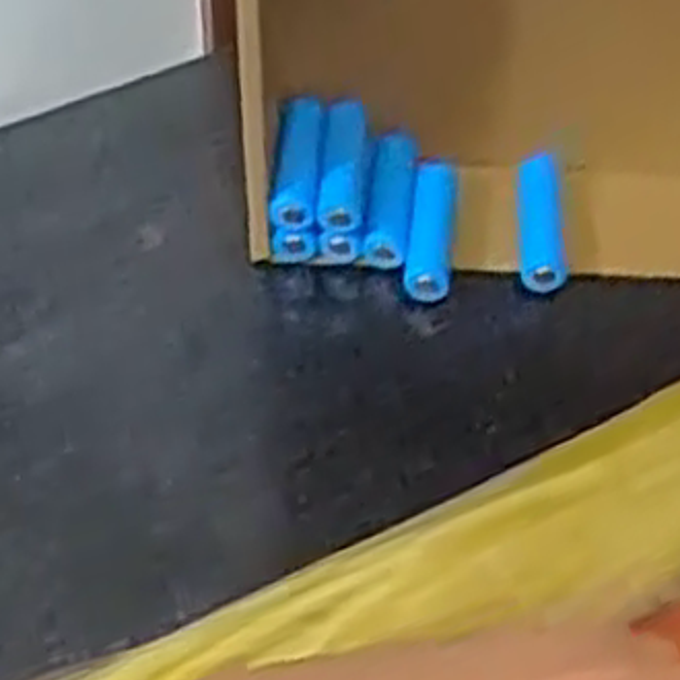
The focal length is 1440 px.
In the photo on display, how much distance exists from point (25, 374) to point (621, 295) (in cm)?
18.4

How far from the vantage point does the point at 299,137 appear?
45.6cm

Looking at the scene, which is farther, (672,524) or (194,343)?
(194,343)

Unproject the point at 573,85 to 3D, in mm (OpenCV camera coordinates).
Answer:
(76, -83, 463)

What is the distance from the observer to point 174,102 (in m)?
0.501

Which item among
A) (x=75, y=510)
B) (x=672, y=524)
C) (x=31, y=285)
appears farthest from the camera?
(x=31, y=285)

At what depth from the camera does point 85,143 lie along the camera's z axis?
19.15 inches

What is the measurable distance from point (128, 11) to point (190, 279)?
0.433m

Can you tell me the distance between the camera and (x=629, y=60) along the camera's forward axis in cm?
45.5

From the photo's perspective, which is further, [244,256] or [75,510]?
[244,256]

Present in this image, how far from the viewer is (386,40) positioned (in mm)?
448

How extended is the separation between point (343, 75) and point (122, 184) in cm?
8.1

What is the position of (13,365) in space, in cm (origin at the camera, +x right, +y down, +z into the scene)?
(-9.6, 0.8, 43.0)

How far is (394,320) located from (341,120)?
66 millimetres

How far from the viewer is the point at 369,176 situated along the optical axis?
46.2 cm

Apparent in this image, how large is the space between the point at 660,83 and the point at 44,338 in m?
0.210

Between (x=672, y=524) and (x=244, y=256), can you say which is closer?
(x=672, y=524)

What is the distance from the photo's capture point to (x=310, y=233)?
448 mm

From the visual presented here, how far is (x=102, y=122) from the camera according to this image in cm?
49.4

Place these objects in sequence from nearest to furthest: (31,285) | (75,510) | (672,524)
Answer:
(672,524)
(75,510)
(31,285)

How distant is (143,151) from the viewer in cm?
48.5

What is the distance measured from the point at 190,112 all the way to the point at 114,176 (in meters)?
0.039

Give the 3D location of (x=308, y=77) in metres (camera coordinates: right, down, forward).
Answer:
(-0.010, -0.083, 0.457)
